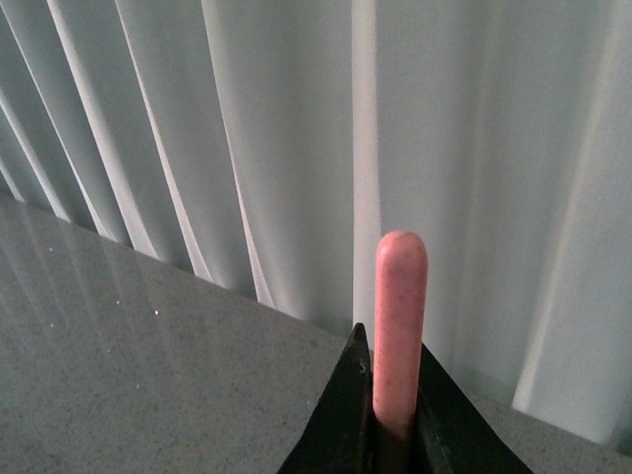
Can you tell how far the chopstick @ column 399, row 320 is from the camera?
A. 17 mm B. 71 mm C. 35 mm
B.
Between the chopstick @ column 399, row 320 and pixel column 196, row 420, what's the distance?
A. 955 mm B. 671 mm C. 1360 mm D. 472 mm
D.
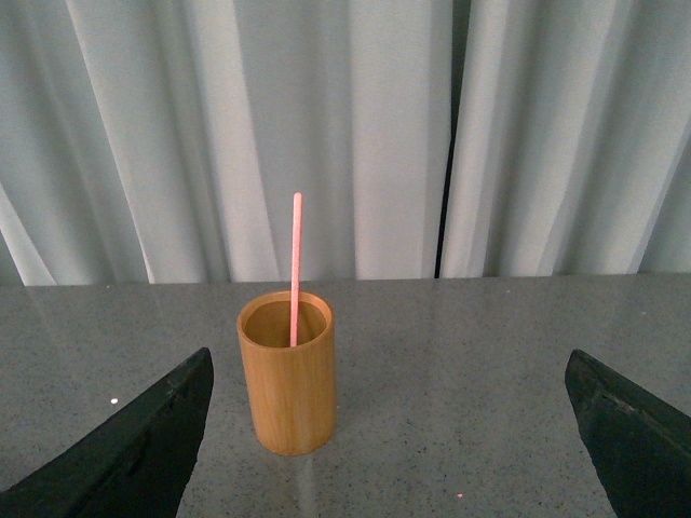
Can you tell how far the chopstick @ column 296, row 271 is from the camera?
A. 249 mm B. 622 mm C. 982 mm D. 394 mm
D.
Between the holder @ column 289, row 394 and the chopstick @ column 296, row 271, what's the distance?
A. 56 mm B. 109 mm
B.
